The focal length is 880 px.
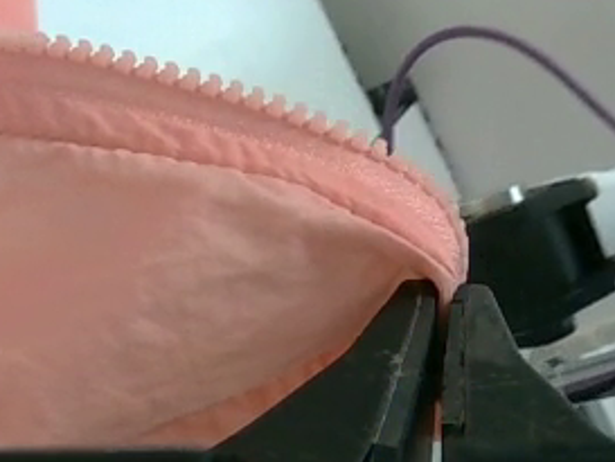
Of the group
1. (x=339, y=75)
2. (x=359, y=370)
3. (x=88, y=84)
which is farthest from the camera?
(x=339, y=75)

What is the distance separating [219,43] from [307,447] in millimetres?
485

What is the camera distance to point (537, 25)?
73.4cm

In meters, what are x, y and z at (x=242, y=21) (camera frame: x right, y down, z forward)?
(-0.040, -0.135, 0.582)

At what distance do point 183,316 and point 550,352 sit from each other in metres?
0.760

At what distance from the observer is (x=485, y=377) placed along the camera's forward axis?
0.320ft

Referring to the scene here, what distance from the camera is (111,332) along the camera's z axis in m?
0.144

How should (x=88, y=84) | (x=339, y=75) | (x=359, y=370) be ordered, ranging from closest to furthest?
(x=359, y=370) → (x=88, y=84) → (x=339, y=75)

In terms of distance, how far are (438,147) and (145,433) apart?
0.688 metres

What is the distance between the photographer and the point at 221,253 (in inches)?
5.29

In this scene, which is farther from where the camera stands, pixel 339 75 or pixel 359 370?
pixel 339 75

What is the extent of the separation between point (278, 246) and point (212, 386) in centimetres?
2.8

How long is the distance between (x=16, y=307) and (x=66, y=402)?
17 millimetres

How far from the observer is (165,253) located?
0.136 metres

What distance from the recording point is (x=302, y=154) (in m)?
0.126

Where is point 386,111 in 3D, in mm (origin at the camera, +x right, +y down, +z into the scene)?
(68, -101, 742)

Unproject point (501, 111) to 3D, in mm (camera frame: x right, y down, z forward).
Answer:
(175, -108, 777)

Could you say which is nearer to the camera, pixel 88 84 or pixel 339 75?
pixel 88 84

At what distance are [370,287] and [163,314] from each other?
0.032 meters

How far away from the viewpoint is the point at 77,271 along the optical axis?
0.142 metres

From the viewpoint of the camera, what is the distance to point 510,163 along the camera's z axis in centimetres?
79.6

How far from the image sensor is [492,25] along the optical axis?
0.748 metres
